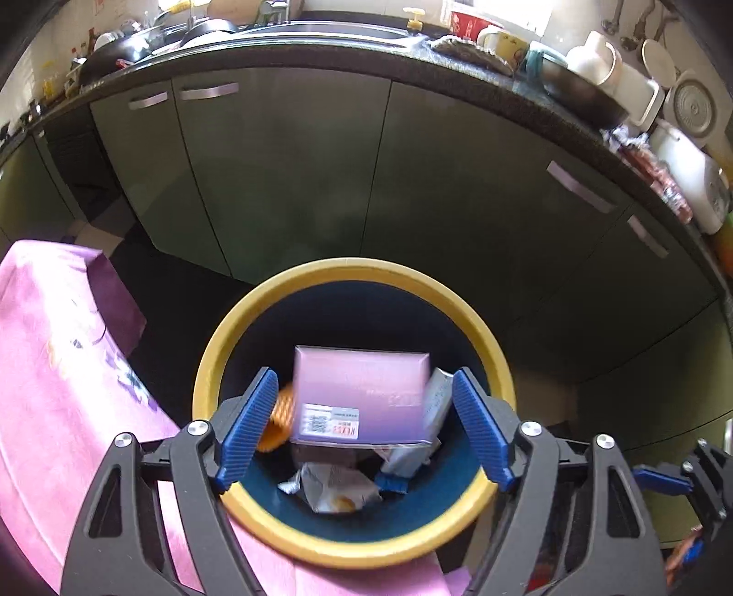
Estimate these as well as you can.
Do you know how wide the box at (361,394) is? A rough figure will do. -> I'd say 8 centimeters.
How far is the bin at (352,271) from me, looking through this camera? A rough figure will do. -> 23 centimeters.
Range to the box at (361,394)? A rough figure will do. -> I'd estimate 17 centimeters.
